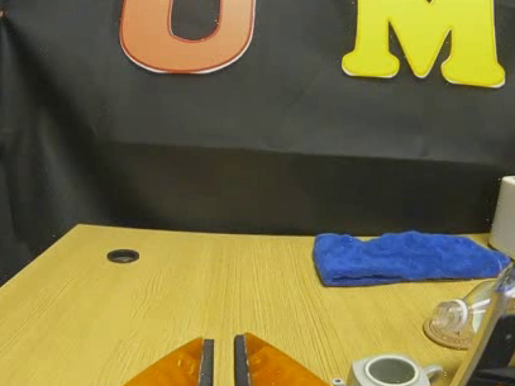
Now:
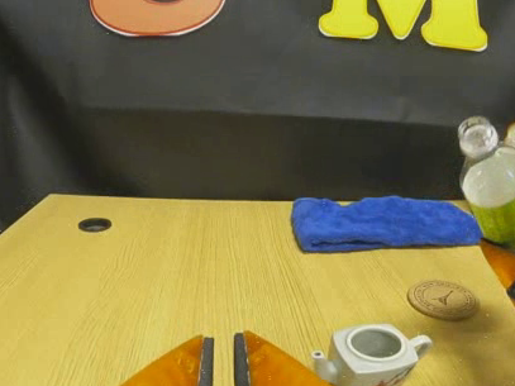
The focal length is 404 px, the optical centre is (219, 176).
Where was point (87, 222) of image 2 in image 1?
[115, 253]
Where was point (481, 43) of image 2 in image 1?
[499, 79]
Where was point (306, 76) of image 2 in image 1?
[330, 115]
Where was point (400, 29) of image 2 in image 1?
[421, 67]
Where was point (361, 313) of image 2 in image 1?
[378, 343]
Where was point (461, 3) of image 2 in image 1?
[479, 39]
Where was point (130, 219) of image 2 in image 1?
[157, 251]
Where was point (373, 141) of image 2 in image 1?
[394, 177]
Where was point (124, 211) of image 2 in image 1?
[151, 244]
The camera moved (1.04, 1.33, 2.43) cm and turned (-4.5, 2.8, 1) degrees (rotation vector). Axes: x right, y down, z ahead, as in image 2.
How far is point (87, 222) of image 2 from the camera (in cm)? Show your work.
Same point in image 1: (115, 253)
Lens distortion: too large to triangulate
Estimated depth ≈ 62.8 cm
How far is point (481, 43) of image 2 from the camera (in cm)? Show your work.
Same point in image 1: (499, 79)
Lens distortion: too large to triangulate
Estimated depth ≈ 63.6 cm
